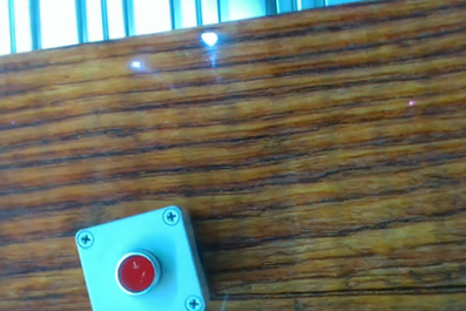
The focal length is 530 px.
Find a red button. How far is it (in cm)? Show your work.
Location: (137, 268)
Edge pixels: (117, 272), (157, 272)
Size in pixels = 157 - 117 = 40 px
Physical size: about 2.5 cm
Distance from the camera = focal length * physical size / size in pixels = 530 * 2.5 / 40 = 33.1 cm
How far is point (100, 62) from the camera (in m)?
0.430
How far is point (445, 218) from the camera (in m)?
0.410
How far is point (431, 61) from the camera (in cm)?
41.5
